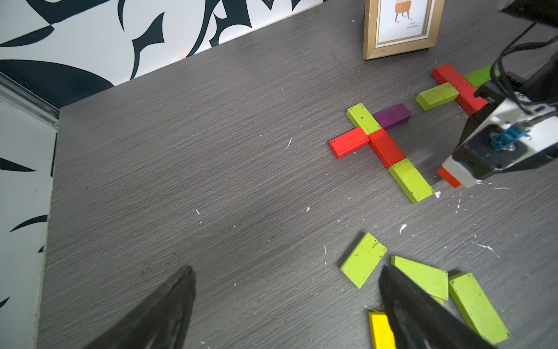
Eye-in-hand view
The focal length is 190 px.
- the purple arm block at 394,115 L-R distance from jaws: right: 18.7 centimetres
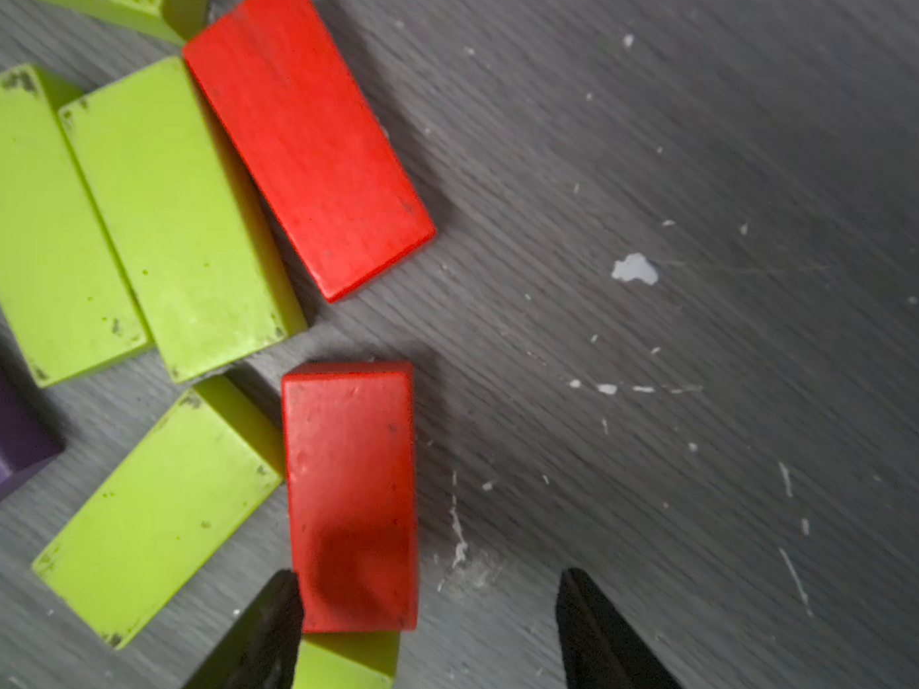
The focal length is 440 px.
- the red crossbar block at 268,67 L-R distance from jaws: left: 3.6 centimetres
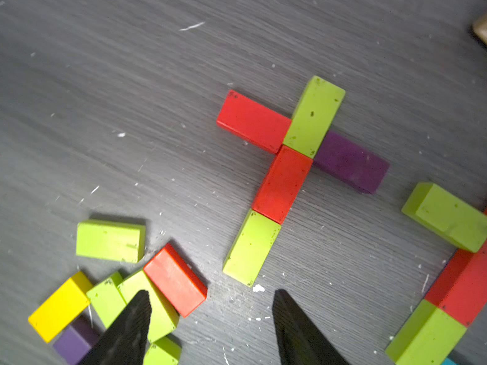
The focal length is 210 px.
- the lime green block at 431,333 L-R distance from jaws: right: 18.3 centimetres
